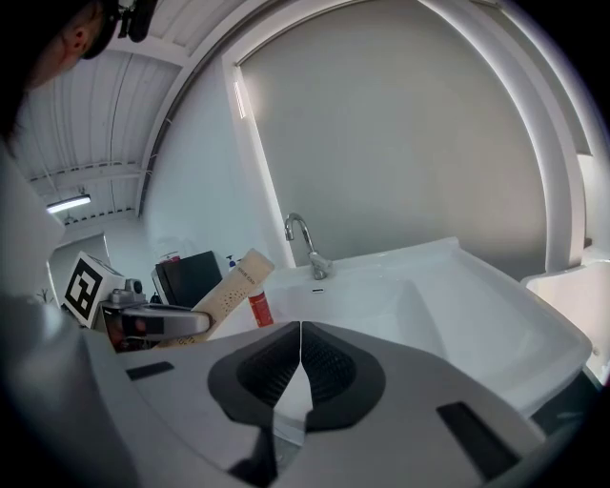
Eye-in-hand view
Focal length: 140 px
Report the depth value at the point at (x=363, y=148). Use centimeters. 54.0
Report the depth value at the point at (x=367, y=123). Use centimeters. 50.1
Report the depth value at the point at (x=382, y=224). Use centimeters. 58.8
